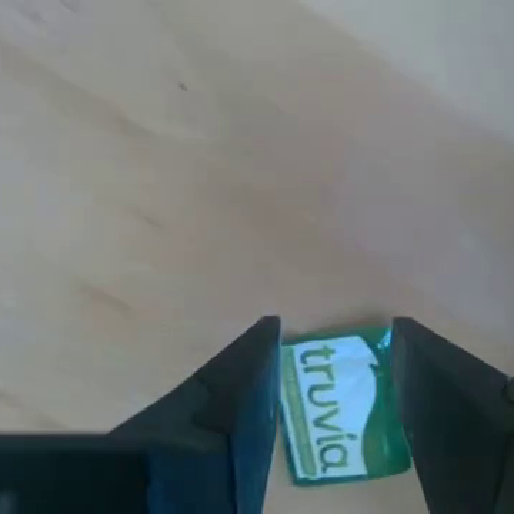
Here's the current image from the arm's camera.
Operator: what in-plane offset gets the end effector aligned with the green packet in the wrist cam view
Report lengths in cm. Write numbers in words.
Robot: Left by zero centimetres, down by three centimetres.
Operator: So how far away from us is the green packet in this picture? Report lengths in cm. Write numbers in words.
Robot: Fourteen centimetres.
